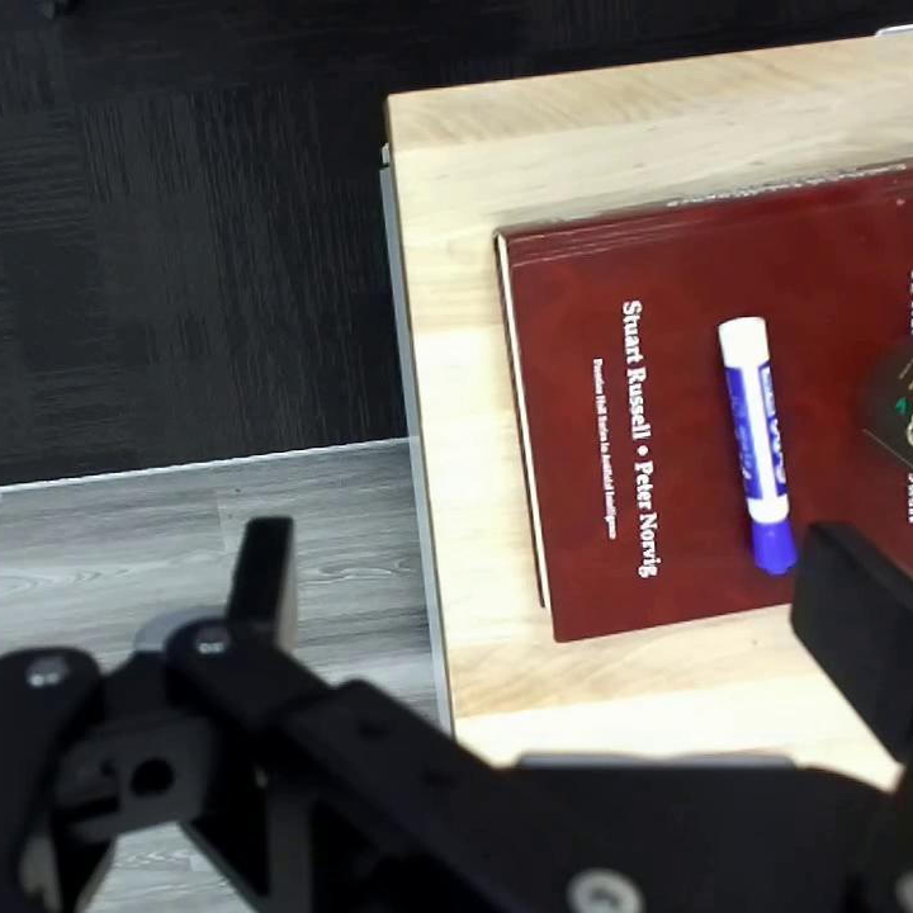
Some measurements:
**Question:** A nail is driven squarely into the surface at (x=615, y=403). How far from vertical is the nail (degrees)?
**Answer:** 2 degrees

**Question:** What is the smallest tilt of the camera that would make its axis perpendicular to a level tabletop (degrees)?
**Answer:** 18 degrees

